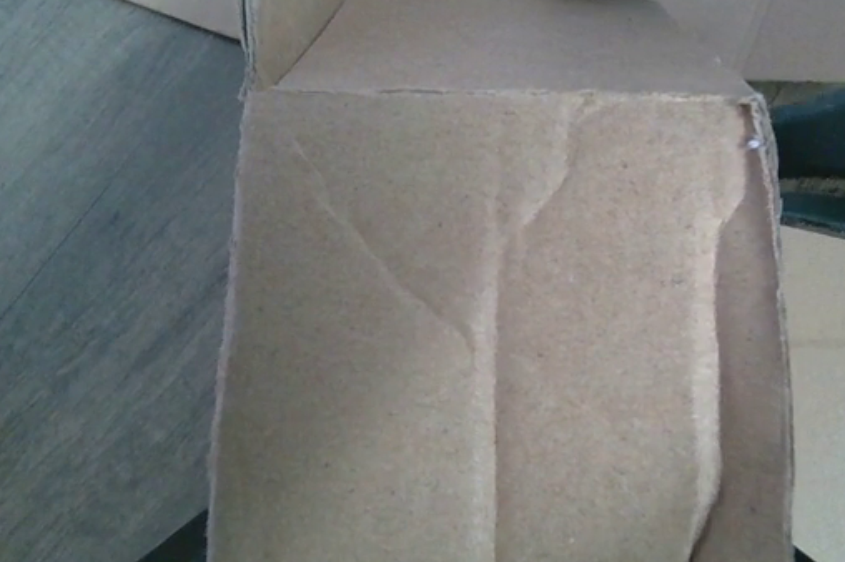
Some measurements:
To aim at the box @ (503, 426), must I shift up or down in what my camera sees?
up
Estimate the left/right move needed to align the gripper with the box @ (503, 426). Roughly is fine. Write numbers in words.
right by three millimetres
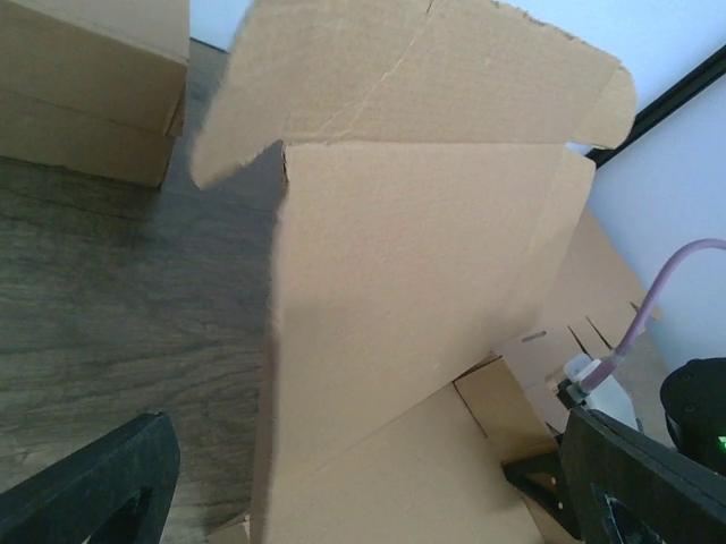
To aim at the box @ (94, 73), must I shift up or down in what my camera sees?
up
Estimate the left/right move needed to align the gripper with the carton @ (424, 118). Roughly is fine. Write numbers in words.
right by twenty-three millimetres
